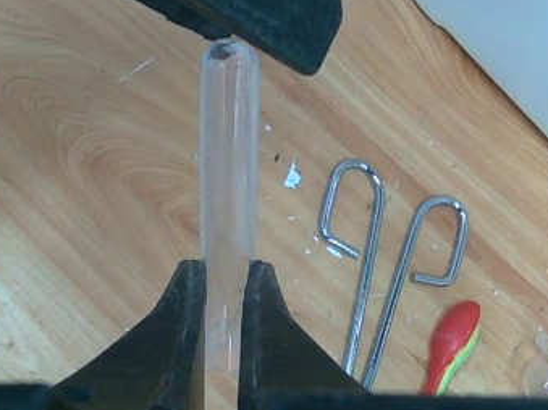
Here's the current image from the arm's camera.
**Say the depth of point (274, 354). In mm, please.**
90

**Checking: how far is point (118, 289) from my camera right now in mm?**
280

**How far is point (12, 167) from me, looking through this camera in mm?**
282

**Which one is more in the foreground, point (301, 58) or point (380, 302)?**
point (301, 58)

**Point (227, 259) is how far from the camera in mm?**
138

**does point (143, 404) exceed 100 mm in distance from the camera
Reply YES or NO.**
NO

